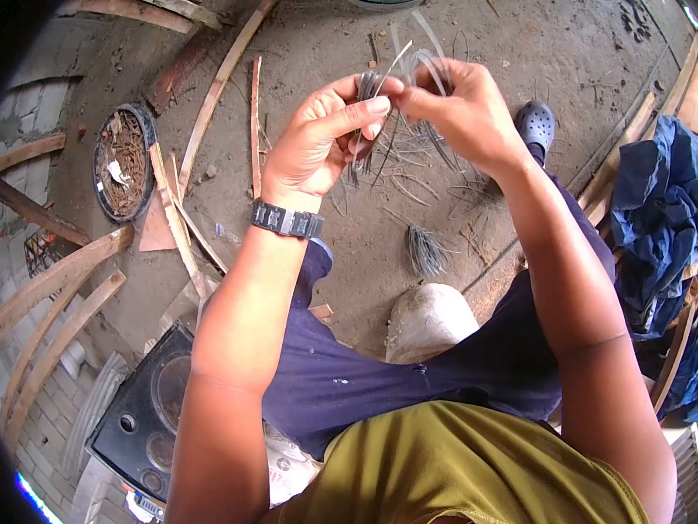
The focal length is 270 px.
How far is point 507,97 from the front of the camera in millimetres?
570

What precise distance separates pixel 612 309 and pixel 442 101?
0.885ft

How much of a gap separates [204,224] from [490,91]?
0.93 m

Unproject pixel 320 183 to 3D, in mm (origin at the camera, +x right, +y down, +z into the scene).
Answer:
(-29, -76, 254)

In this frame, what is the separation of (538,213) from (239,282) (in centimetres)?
28.6

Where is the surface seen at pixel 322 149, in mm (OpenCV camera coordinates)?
(-24, -93, 210)

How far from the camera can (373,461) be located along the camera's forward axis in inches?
8.65

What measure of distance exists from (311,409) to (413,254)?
0.55 m

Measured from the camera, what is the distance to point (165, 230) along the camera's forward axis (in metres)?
0.86

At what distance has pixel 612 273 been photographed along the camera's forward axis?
24.3 cm

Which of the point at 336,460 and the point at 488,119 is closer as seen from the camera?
the point at 488,119

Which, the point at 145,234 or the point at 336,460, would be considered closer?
the point at 336,460

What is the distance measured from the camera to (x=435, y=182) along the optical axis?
2.320 feet

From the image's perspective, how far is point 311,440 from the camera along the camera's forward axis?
35.4 centimetres

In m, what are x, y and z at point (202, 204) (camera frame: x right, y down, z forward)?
(-0.514, -0.197, 0.818)

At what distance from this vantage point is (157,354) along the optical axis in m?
0.87

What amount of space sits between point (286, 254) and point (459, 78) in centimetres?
22.6

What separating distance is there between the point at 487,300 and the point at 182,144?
118.8cm

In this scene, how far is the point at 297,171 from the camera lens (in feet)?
0.73

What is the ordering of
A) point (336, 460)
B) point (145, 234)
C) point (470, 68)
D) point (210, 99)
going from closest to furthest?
1. point (470, 68)
2. point (336, 460)
3. point (210, 99)
4. point (145, 234)

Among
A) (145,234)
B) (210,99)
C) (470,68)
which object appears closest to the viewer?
(470,68)

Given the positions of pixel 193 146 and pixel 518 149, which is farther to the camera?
pixel 193 146

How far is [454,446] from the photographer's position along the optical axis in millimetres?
201
